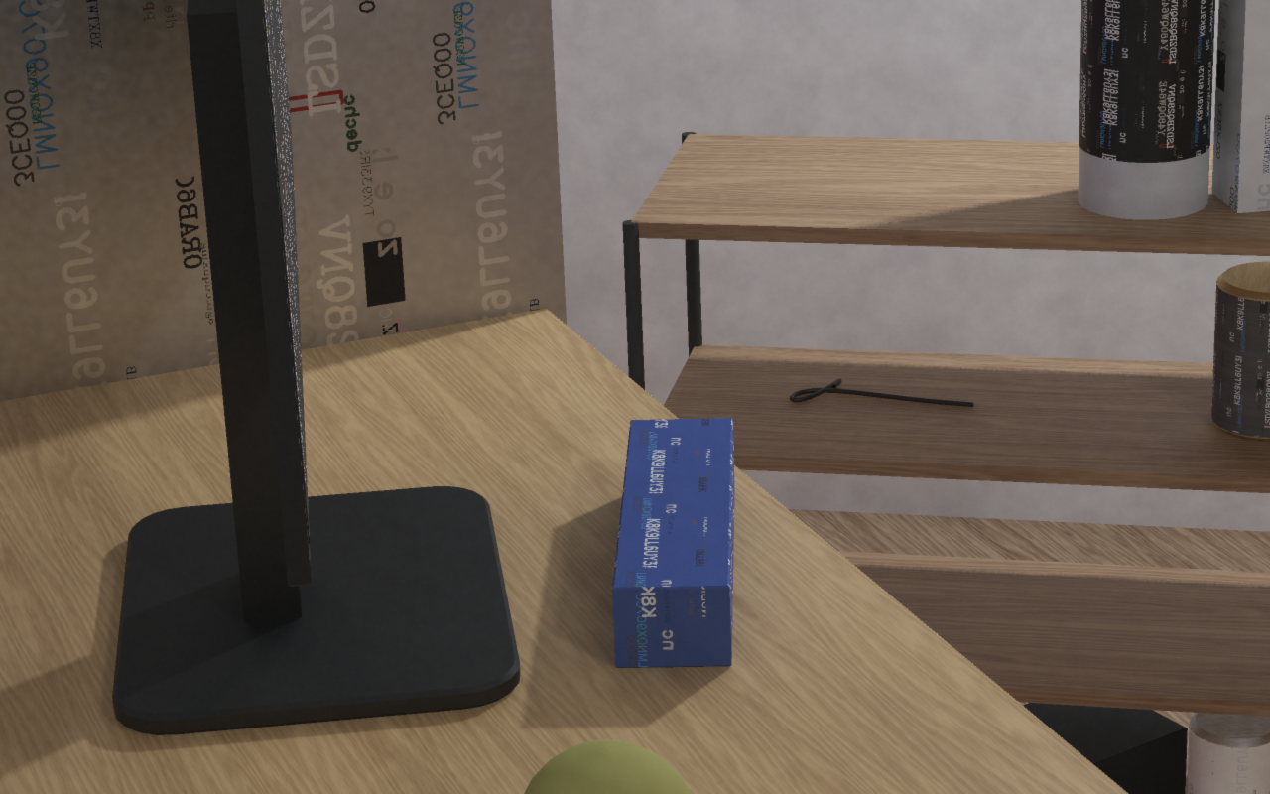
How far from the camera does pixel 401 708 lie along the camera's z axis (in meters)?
1.20

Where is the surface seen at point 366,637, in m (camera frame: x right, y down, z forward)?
(-0.115, 0.103, 1.245)

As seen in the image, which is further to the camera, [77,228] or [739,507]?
[77,228]

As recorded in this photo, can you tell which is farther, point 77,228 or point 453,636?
point 77,228

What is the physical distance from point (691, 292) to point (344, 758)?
109.5cm

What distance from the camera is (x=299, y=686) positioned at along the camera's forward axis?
120.4 centimetres

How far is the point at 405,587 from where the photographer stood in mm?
1291

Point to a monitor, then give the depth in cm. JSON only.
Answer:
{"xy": [374, 554], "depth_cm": 132.6}

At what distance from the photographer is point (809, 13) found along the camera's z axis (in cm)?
342.3

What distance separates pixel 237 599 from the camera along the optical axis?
128.5cm

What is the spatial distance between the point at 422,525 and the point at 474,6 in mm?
358

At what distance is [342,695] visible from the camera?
1195mm

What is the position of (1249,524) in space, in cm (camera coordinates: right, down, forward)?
(75.1, 15.6, 354.5)

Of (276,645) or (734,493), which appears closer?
(276,645)

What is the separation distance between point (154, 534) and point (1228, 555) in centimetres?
232.8

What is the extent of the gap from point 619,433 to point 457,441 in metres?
0.08

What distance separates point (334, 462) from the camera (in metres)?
1.46

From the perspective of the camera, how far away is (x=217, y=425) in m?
1.51
